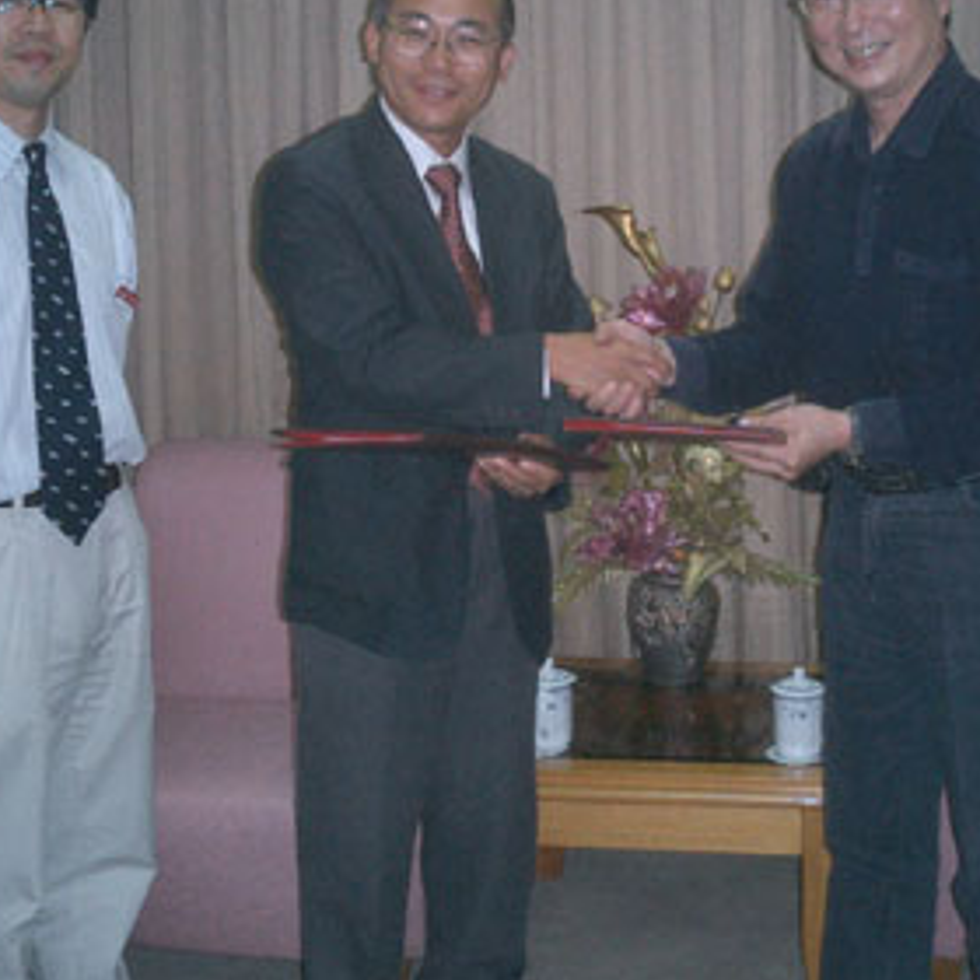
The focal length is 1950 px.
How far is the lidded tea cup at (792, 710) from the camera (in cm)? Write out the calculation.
Endpoints: (799, 666), (794, 767)
True size ≈ 16.1 cm
Size in the image = √((799 − 794)² + (767 − 666)²) = 101 px
Depth = focal length × true size / size in the image = 1950 × 16.1 / 101 = 310.8 cm
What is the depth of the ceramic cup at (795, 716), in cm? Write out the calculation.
Endpoints: (798, 666), (794, 767)
True size ≈ 16.1 cm
Size in the image = √((798 − 794)² + (767 − 666)²) = 101 px
Depth = focal length × true size / size in the image = 1950 × 16.1 / 101 = 310.8 cm
